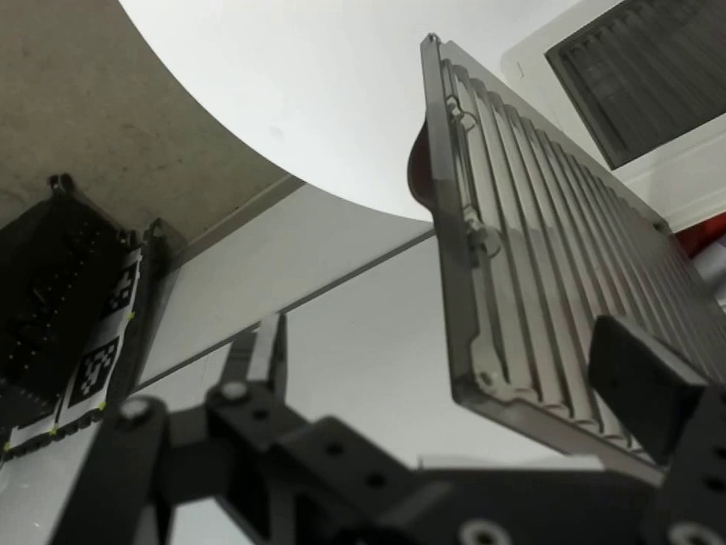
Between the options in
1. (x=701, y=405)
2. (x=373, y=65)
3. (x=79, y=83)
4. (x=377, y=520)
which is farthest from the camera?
(x=79, y=83)

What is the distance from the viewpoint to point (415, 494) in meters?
0.082

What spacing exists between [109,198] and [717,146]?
1753 millimetres

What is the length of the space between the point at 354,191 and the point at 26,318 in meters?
1.123

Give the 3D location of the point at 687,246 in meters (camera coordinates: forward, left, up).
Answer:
(0.376, -0.211, 0.017)

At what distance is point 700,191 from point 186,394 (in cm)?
109.9

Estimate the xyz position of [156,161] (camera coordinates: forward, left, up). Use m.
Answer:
(1.661, 0.632, 0.339)

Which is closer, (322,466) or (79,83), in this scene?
(322,466)

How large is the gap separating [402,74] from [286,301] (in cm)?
67.9

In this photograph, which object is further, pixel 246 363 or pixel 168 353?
pixel 168 353

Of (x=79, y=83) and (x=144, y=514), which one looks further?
(x=79, y=83)

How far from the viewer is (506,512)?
0.086 metres

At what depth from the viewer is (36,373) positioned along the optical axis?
1.383 m

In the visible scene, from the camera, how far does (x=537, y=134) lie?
0.294 meters

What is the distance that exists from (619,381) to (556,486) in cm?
6.6

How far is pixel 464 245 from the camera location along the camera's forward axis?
18.2cm

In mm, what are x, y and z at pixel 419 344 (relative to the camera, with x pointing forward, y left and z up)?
(887, -88, -114)

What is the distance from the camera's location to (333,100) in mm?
647

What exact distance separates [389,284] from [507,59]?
507mm

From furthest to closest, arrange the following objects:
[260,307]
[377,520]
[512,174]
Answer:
[260,307]
[512,174]
[377,520]

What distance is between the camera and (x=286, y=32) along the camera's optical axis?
59.3 cm

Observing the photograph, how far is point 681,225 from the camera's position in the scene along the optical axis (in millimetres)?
359

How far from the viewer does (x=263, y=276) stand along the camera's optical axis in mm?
1357
